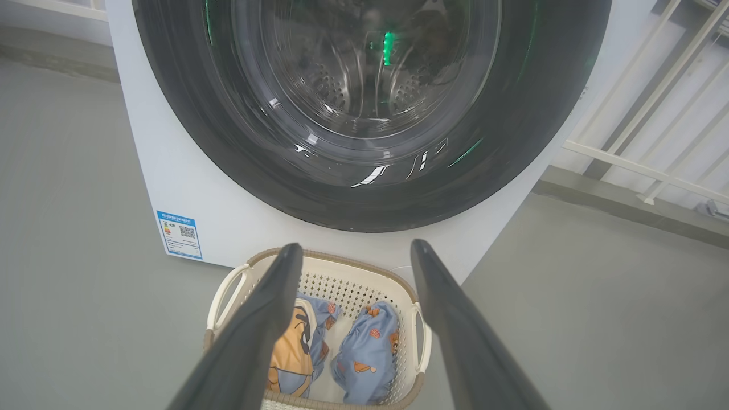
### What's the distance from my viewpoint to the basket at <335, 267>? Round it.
51 centimeters

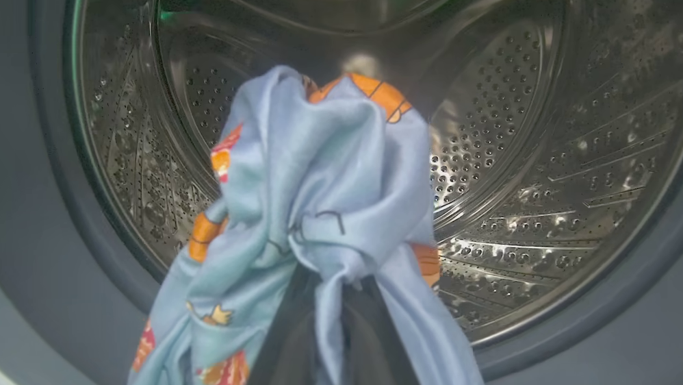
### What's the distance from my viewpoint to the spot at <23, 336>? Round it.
12 centimeters

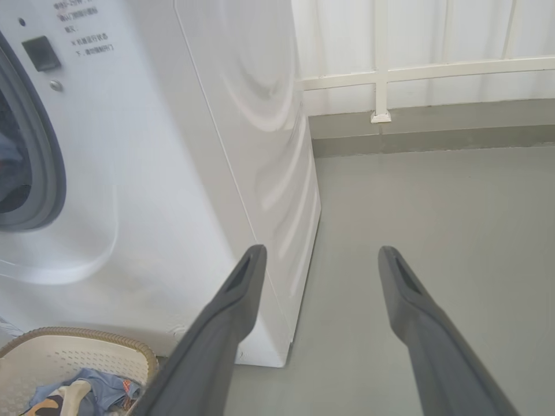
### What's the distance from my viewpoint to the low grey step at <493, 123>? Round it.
88 centimeters

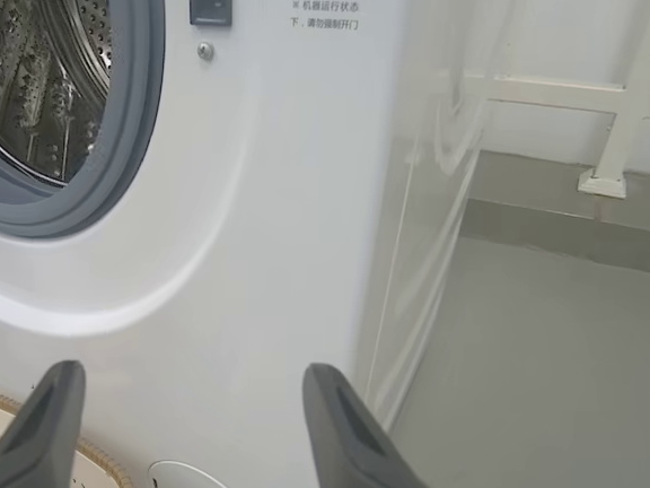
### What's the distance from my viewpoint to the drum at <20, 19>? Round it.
62 centimeters

